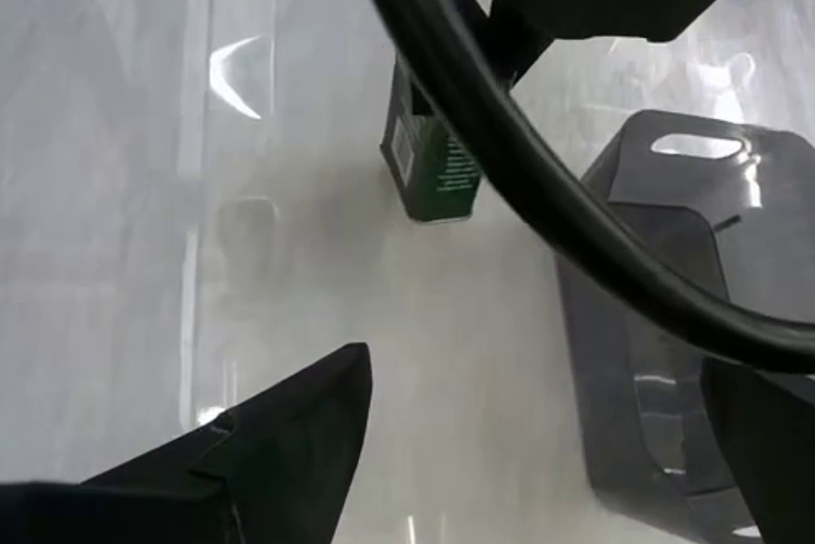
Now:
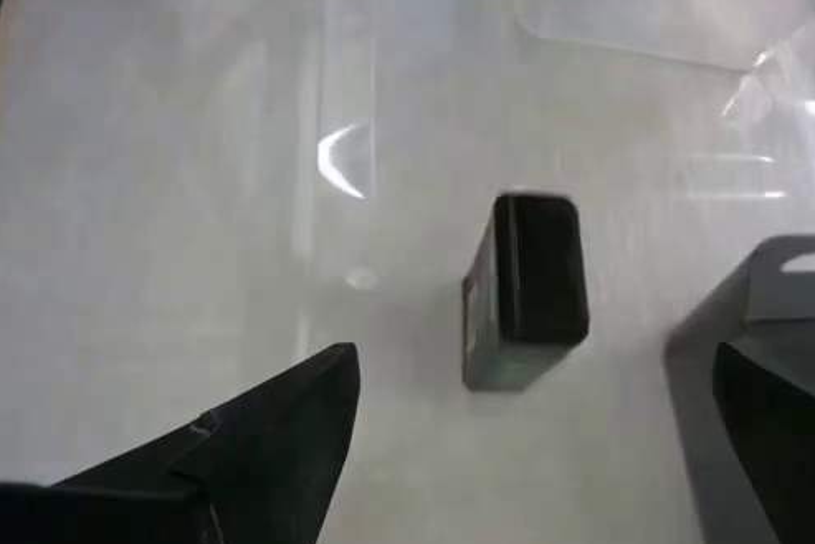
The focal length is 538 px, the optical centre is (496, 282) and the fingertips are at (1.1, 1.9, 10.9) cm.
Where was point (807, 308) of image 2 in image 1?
[669, 195]
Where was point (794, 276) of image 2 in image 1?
[659, 159]
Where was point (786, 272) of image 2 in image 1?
[652, 152]
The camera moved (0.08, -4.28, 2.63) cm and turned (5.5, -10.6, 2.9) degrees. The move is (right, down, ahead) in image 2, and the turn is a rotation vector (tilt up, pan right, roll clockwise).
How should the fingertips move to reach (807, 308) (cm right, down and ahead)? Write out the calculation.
In image 1: (669, 195)
Lens distortion: small
Without the rotation = (669, 195) rotated by (-5.5, 10.6, -2.9) degrees = (780, 231)
Shift in y = 231 − 308 = -77 px
Pixels from centre = 231 − 282 = -51 px
Depth = (focal length × move down − pixels from centre × move ahead) / shift = (538 × (-4.28) − (-51) × 2.63) / (-77) = (-2302.64 − (-134.13)) / (-77) = -2168.51 / (-77) = 28.2 cm
Right of the camera ≈ 16.5 cm
Down from the camera ≈ 1.4 cm
Offset = (right, down, depth) − fingertips = (16.5, 1.4, 28.2) − (1.1, 1.9, 10.9) = (15.4, -0.5, 17.3) cm
Between the fingers? no
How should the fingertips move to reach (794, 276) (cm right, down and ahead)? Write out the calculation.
In image 1: (659, 159)
Lens distortion: small
Without the rotation = (659, 159) rotated by (-5.5, 10.6, -2.9) degrees = (765, 194)
Shift in y = 194 − 276 = -82 px
Pixels from centre = 194 − 282 = -88 px
Depth = (focal length × move down − pixels from centre × move ahead) / shift = (538 × (-4.28) − (-88) × 2.63) / (-82) = (-2302.64 − (-231.44)) / (-82) = -2071.2 / (-82) = 25.3 cm
Right of the camera ≈ 14.2 cm
Down from the camera ≈ -0.2 cm
Offset = (right, down, depth) − fingertips = (14.2, -0.2, 25.3) − (1.1, 1.9, 10.9) = (13.1, -2.1, 14.4) cm
Between the fingers? no
